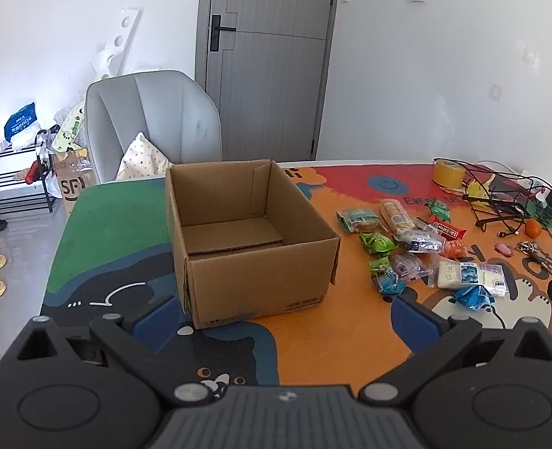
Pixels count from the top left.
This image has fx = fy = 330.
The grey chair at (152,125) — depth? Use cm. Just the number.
92.6
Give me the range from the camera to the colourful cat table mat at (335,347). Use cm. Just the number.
31.3
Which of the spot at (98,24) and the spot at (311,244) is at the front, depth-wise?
spot at (311,244)
